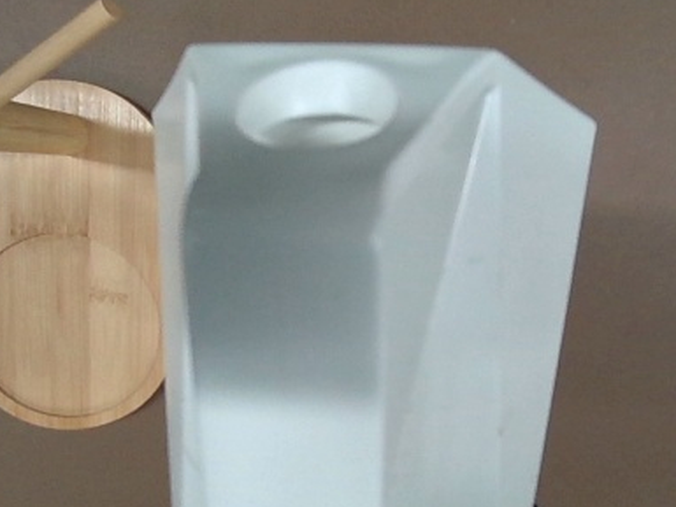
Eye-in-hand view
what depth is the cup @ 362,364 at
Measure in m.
About 0.09 metres.

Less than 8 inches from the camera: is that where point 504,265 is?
yes

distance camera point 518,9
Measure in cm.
Point 518,9 sits about 44 centimetres away.

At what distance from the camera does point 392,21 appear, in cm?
Looks like 44 centimetres.

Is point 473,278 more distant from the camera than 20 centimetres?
no

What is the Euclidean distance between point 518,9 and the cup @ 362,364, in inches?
Around 16 inches, point to point.

